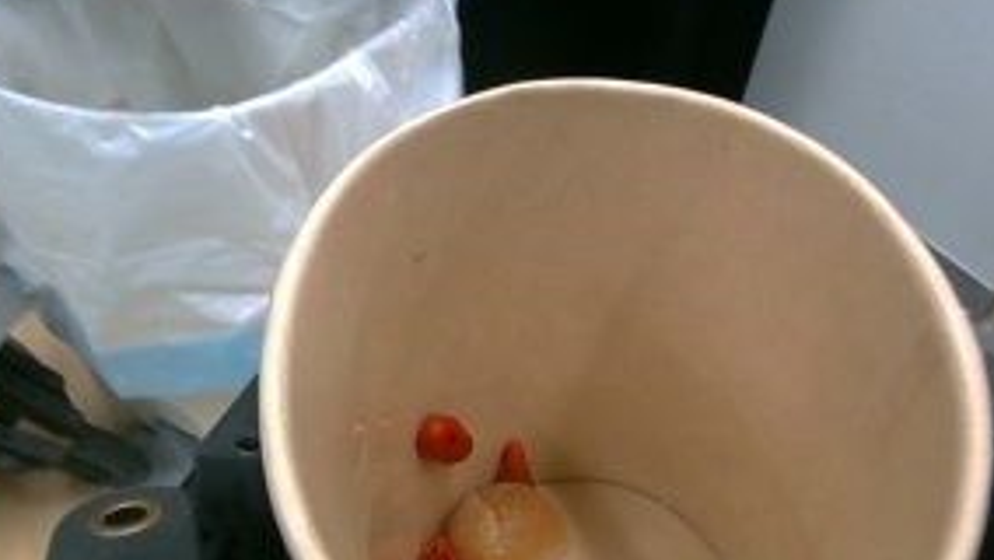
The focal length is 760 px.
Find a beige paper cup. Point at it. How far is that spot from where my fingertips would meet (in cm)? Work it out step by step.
Where the fingertips would meet: at (582, 362), depth ≈ 11.2 cm
Beige paper cup: at (600, 271), depth ≈ 12.0 cm
Ahead = object depth - fingertip depth = 12.0 - 11.2 = 0.8 cm
Right of the fingertips ≈ 0.3 cm
Down from the fingertips ≈ -1.4 cm
Straight-line distance = √(ahead² + right² + down²) = √(0.8² + 0.3² + (-1.4)²) = 1.6 cm
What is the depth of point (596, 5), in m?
1.64
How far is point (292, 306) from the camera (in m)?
0.07
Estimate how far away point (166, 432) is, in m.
0.44
